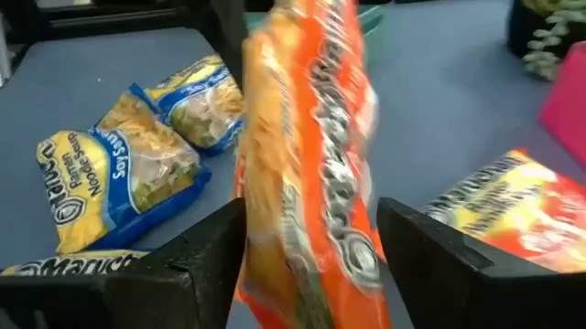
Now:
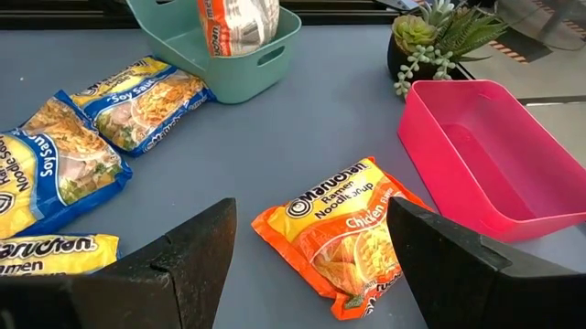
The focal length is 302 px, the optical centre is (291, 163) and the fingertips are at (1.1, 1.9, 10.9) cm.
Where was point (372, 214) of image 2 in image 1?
[556, 228]
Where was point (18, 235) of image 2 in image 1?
[89, 248]
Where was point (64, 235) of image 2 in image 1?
[137, 250]
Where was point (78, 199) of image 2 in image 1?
[152, 206]
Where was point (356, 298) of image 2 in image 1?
out of view
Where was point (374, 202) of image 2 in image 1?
[550, 211]
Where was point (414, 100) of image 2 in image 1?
[574, 70]
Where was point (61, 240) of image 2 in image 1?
[134, 257]
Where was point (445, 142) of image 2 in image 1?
out of view
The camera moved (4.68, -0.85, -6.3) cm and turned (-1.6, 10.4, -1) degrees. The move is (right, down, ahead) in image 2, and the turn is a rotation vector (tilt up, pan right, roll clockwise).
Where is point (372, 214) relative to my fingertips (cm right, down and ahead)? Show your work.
Match in image 1: (556, 228)
Lens distortion: small
Corrected for the turn = (556, 228) rotated by (1.6, -10.4, 1) degrees = (470, 215)
Disparity in x = 470 - 372 = 98 px
Pixels from centre = 470 - 291 = 179 px
Depth = (focal length * move right - pixels from centre * move ahead) / disparity = (302 * 4.68 - 179 * (-6.3)) / 98 = (1413.36 - (-1127.7)) / 98 = 2541.06 / 98 = 25.9 cm
Right of the camera = (x - centre x) * depth / focal length = (372 - 291) * 25.9 / 302 = 6.9 cm
Down from the camera = (y - centre y) * depth / focal length = (214 - 163) * 25.9 / 302 = 4.4 cm
Offset = (right, down, depth) - fingertips = (6.9, 4.4, 25.9) - (1.1, 1.9, 10.9) = (5.8, 2.5, 15.0) cm
Would closing now pinch that exact spot? no
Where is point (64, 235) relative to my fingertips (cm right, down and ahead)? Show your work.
Match in image 1: (137, 250)
Lens distortion: small
Corrected for the turn = (137, 250) rotated by (1.6, -10.4, 1) degrees = (60, 247)
Disparity in y = 247 - 235 = 12 px
Pixels from centre = 247 - 163 = 84 px
Depth = (focal length * move down - pixels from centre * move ahead) / disparity = (302 * (-0.85) - 84 * (-6.3)) / 12 = (-256.7 - (-529.2)) / 12 = 272.5 / 12 = 22.7 cm
Right of the camera: about -17.3 cm
Down from the camera: about 5.5 cm
Offset = (right, down, depth) - fingertips = (-17.3, 5.5, 22.7) - (1.1, 1.9, 10.9) = (-18.4, 3.6, 11.8) cm
Would closing now pinch that exact spot? no
